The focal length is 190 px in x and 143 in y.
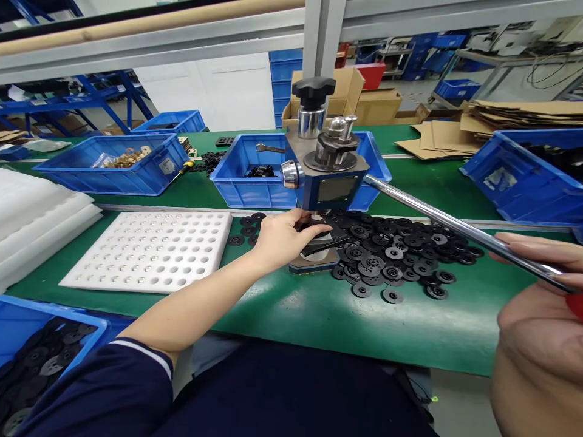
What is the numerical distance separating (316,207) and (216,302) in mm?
216

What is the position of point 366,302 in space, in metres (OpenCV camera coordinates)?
(0.159, 0.243, 0.435)

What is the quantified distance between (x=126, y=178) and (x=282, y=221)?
0.74m

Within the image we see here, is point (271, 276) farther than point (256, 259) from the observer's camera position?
Yes

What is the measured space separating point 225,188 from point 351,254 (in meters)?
0.44

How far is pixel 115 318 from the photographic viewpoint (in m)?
0.39

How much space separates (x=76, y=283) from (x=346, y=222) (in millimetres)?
766

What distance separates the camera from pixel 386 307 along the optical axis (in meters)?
0.43

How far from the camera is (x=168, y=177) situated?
0.79 metres

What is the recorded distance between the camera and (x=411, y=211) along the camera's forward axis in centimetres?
64.9

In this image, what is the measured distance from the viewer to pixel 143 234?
535mm

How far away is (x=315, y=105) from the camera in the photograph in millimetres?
227

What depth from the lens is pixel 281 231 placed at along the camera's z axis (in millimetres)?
265

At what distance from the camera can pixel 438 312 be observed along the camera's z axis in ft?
1.42

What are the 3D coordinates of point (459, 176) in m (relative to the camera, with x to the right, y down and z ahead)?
(0.634, -0.211, 0.825)

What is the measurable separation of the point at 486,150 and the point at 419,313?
75.4 centimetres

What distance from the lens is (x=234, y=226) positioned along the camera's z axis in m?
0.59

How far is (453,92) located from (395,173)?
4760mm

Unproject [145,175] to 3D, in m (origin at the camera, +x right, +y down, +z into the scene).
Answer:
(-0.560, -0.219, 0.664)
